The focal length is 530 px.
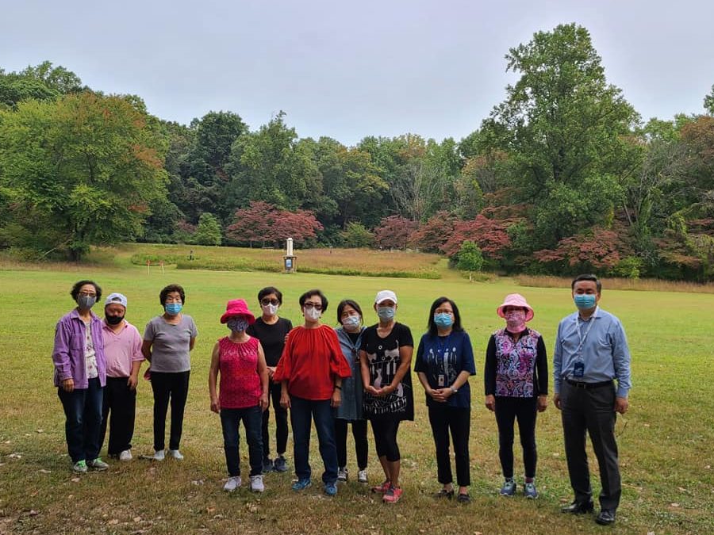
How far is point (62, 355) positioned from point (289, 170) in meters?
65.3

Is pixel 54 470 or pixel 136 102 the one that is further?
pixel 136 102

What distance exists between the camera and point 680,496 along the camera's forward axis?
509cm

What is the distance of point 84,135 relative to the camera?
43747 mm

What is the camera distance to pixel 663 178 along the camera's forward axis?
150ft

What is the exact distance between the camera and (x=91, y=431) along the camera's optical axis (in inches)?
201

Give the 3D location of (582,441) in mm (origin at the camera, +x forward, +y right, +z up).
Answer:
(4553, 1928, -1491)

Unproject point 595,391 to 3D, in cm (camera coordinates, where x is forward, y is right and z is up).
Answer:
(435, 195, -102)

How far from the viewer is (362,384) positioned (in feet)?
15.6

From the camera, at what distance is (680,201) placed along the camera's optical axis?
1801 inches

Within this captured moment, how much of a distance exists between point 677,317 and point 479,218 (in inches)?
1223

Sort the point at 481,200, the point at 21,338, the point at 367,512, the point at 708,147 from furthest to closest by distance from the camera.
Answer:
the point at 481,200 > the point at 708,147 > the point at 21,338 > the point at 367,512

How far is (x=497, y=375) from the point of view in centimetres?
480

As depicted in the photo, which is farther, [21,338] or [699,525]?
[21,338]

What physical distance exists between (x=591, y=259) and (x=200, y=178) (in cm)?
5157

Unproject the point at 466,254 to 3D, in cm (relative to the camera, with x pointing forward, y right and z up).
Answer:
(4681, 966, 118)

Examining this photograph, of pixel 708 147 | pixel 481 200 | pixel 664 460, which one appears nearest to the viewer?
pixel 664 460

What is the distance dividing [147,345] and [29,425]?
2.61 m

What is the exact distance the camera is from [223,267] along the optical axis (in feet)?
152

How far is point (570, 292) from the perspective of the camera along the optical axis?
31146mm

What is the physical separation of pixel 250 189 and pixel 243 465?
214ft

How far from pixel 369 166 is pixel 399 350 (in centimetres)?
7369

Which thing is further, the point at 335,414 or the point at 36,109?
the point at 36,109
